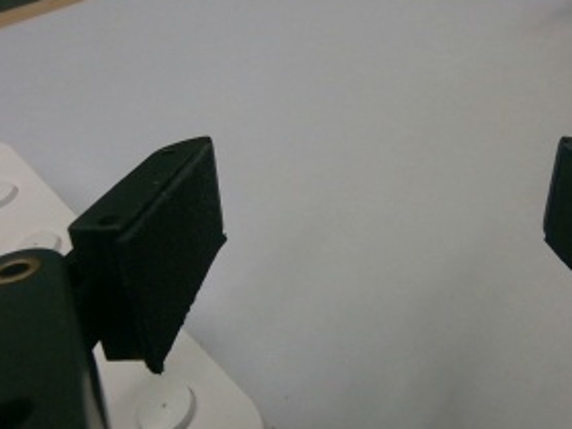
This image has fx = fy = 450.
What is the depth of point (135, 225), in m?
0.071
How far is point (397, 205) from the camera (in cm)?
21.4
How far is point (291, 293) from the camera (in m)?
0.180
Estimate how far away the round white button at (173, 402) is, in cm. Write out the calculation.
Physical span ~ 1.6 cm
Edge pixels: (139, 402), (195, 402)
Span in the image = 195 - 139 = 56 px
Distance = focal length * physical span / span in the image = 450 * 1.6 / 56 = 12.9 cm
